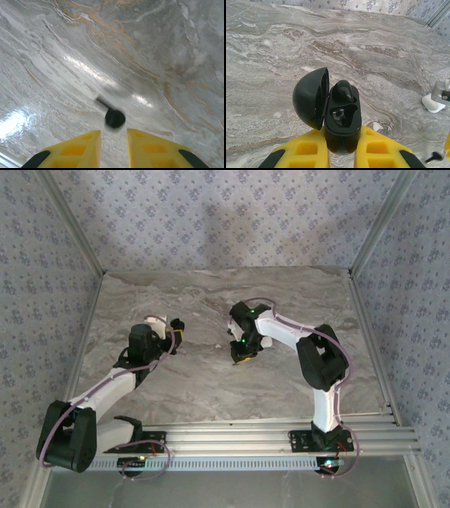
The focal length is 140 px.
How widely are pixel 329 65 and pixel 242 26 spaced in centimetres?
21.3

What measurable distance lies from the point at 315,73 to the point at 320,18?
1.282ft

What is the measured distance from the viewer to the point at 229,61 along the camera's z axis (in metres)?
0.247

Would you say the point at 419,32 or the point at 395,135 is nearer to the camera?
the point at 395,135

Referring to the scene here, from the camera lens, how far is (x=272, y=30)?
328 millimetres

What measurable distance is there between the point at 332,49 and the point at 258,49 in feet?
0.555

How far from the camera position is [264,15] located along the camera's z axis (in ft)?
1.145

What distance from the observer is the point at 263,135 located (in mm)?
198

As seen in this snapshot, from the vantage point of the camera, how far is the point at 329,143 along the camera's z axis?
7.2 cm

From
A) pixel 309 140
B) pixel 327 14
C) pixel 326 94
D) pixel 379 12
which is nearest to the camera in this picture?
pixel 309 140

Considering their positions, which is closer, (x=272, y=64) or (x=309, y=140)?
(x=309, y=140)

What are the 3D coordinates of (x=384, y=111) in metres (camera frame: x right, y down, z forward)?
(0.093, 0.058, 0.288)

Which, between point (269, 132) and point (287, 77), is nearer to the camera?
point (269, 132)

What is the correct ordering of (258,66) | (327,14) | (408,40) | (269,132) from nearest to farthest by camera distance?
(269,132)
(258,66)
(327,14)
(408,40)

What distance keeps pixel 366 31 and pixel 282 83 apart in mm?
338

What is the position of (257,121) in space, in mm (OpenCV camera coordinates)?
(-124, 56, 206)

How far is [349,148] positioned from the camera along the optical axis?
2.86 inches

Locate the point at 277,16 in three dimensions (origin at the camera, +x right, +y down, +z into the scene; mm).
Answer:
(-167, -180, 362)

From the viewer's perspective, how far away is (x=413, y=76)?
0.393 m

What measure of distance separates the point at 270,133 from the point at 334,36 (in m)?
0.294

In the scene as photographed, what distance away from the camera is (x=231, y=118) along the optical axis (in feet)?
0.648

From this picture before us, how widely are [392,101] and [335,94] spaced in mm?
259

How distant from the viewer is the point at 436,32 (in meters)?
0.656
